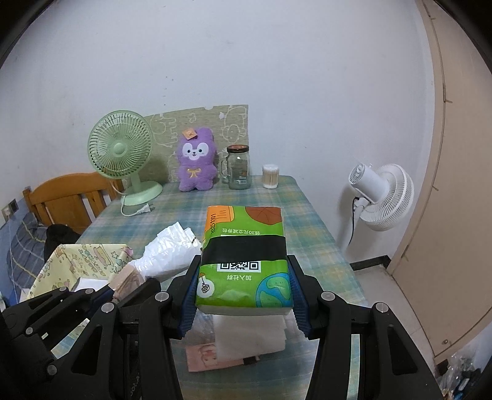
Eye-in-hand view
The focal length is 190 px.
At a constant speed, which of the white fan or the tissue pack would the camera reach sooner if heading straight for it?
the tissue pack
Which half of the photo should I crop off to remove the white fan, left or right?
right
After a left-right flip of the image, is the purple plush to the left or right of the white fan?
right
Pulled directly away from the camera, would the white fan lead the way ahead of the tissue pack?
yes
